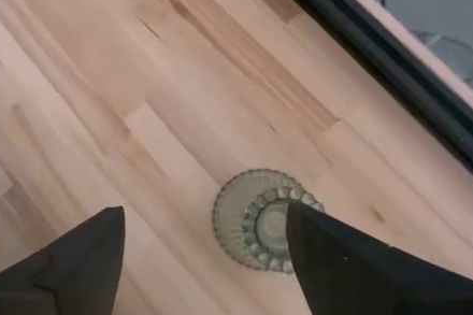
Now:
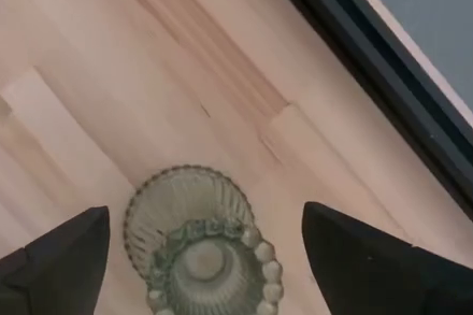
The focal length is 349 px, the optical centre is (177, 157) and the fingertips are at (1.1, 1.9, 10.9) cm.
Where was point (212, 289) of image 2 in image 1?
[283, 243]
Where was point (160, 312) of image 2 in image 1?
[260, 255]
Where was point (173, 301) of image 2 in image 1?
[265, 249]
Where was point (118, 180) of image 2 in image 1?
[208, 180]
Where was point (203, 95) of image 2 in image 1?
[270, 116]
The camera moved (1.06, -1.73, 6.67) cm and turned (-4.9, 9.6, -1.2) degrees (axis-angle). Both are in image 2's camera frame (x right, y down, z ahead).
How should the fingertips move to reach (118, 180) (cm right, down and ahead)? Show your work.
Match in image 1: (208, 180)
Lens distortion: small
Corrected for the turn = (208, 180) rotated by (4.9, -9.6, 1.2) degrees = (149, 150)
Parallax in x = 149 - 118 = 31 px
Pixels from centre = 149 - 177 = -28 px
Depth = (focal length * move right - pixels from centre * move ahead) / parallax = (349 * 1.06 - (-28) * 6.67) / 31 = (369.94 - (-186.76)) / 31 = 556.7 / 31 = 18.0 cm
Right of the camera = (x - centre x) * depth / focal length = (118 - 177) * 18.0 / 349 = -3.0 cm
Down from the camera = (y - centre y) * depth / focal length = (180 - 157) * 18.0 / 349 = 1.2 cm
From the fingertips = (right, down, depth) - fingertips = (-3.0, 1.2, 18.0) - (1.1, 1.9, 10.9) = (-4.1, -0.7, 7.1) cm
Between the fingers? no
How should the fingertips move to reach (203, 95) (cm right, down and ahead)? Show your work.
Match in image 1: (270, 116)
Lens distortion: small
Corrected for the turn = (270, 116) rotated by (4.9, -9.6, 1.2) degrees = (211, 88)
Parallax in x = 211 - 203 = 8 px, too small to triangulate
Depth by eye ≈ 18.8 cm
Right of the camera = (x - centre x) * depth / focal length = (203 - 177) * 18.8 / 349 = 1.4 cm
Down from the camera = (y - centre y) * depth / focal length = (95 - 157) * 18.8 / 349 = -3.3 cm
From the fingertips = (right, down, depth) - fingertips = (1.4, -3.3, 18.8) - (1.1, 1.9, 10.9) = (0.3, -5.2, 7.9) cm
Between the fingers? no
